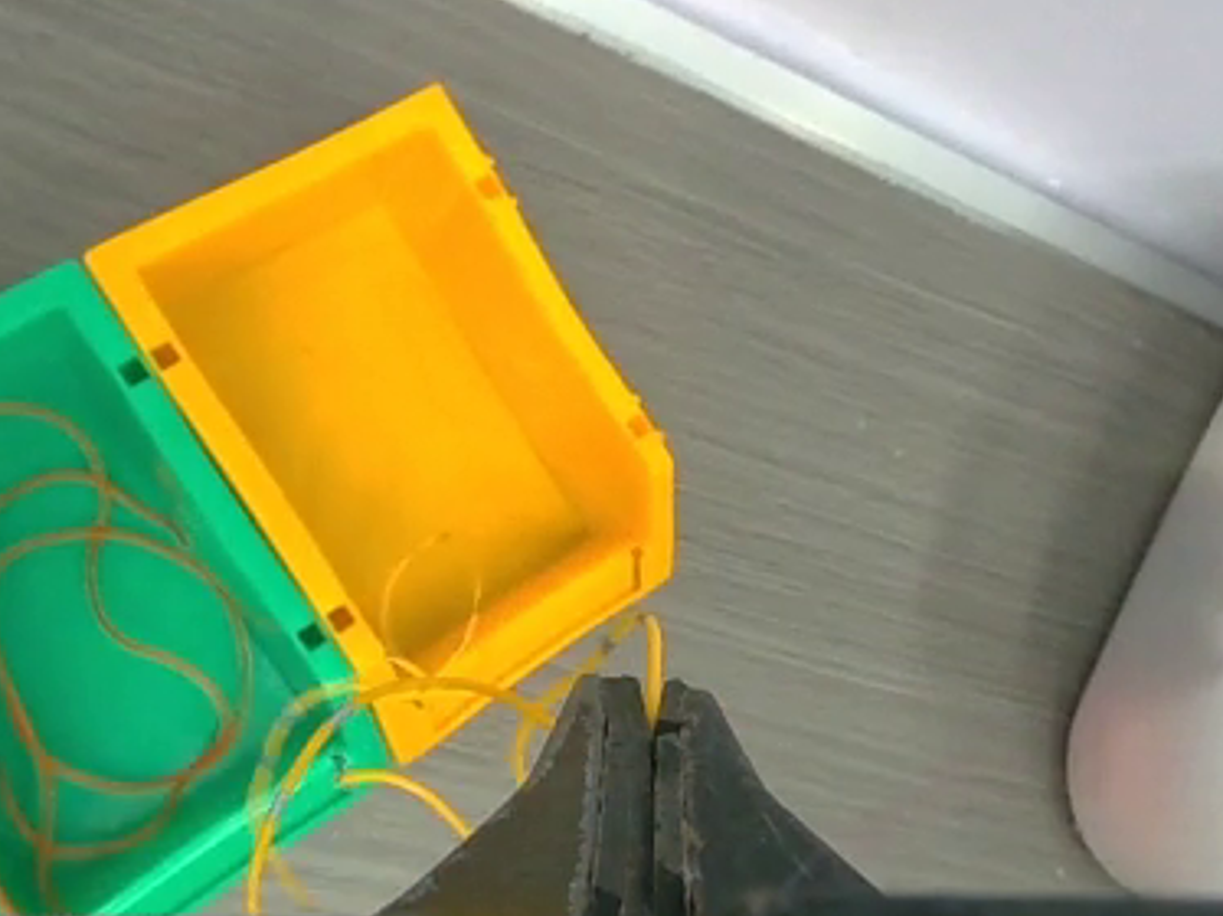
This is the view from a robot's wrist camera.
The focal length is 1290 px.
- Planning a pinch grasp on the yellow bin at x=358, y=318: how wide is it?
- roughly 11.8 centimetres
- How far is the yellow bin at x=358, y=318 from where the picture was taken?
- roughly 45.7 centimetres
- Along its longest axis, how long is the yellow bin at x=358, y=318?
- roughly 17.9 centimetres
